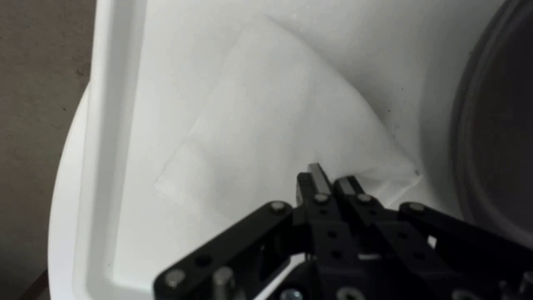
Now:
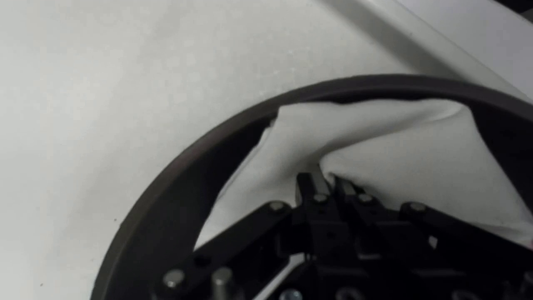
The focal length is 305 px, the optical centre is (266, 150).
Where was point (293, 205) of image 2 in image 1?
moved
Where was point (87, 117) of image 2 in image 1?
[347, 39]
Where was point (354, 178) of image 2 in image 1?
moved
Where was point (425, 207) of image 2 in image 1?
on the gripper
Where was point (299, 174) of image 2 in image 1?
moved
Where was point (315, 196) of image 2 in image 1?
on the gripper
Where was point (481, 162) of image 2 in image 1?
out of view
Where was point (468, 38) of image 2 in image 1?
out of view
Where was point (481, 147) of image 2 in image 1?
out of view
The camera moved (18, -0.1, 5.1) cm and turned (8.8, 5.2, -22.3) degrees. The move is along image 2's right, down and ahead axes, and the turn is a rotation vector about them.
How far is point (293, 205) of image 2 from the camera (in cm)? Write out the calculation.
In image 1: it moved, so can't triangulate
Estimated depth ~ 17.6 cm
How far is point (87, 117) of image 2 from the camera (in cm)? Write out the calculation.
In image 1: (347, 39)
Lens distortion: small
With the camera's turn undone = (347, 39) rotated by (-8.8, -5.2, 22.3) degrees = (341, 122)
Shift in x = 341 - 87 = 254 px
Pixels from centre = 341 - 266 = 75 px
Depth = (focal length * move right - pixels from centre * move ahead) / shift = (305 * 18 - 75 * 5.1) / 254 = (5490 - 382.5) / 254 = 5107.5 / 254 = 20.1 cm
